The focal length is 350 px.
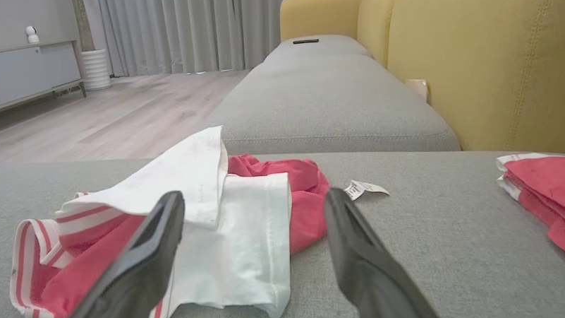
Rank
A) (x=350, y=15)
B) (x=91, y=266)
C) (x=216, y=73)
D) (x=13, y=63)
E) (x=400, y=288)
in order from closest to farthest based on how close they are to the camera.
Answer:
(x=400, y=288)
(x=91, y=266)
(x=13, y=63)
(x=350, y=15)
(x=216, y=73)

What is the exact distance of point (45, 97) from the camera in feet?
9.778

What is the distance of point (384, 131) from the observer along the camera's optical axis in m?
0.686

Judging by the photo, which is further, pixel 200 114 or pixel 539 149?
pixel 200 114

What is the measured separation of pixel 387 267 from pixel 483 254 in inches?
9.65

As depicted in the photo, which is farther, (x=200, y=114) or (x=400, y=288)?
(x=200, y=114)

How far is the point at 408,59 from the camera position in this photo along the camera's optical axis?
3.981 feet

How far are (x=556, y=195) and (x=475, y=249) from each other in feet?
0.270

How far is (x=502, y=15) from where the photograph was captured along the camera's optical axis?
0.607 m

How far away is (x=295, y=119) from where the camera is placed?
740 millimetres

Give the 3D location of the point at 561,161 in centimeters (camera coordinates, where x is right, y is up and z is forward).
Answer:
(25.7, -0.3, 33.8)

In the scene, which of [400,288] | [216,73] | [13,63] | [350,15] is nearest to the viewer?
[400,288]

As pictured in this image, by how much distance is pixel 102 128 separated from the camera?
2.023 metres

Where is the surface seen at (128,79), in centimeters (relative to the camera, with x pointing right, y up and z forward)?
(-174.9, 90.2, 381.1)

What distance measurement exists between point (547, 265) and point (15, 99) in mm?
2837

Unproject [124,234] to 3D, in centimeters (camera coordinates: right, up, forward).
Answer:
(-11.5, -5.5, 24.2)

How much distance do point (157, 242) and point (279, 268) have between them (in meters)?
0.171

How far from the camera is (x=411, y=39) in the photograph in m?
1.191

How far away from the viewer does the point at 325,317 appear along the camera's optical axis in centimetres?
22.5

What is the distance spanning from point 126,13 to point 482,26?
12.952 ft

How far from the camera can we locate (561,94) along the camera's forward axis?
1.829 ft

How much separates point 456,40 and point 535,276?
674mm

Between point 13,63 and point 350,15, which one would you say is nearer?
point 13,63
